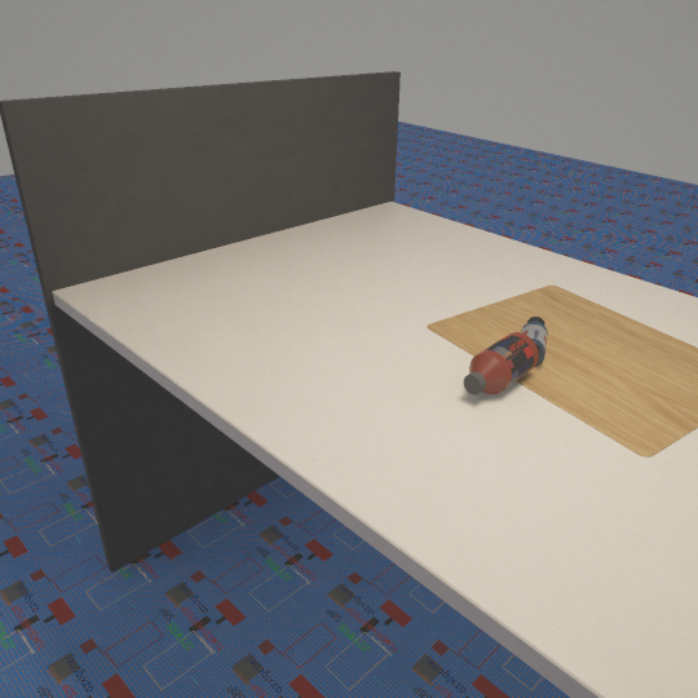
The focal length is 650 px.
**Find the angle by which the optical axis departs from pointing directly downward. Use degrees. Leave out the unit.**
61

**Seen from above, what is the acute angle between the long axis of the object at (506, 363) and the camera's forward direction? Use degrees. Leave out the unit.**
43

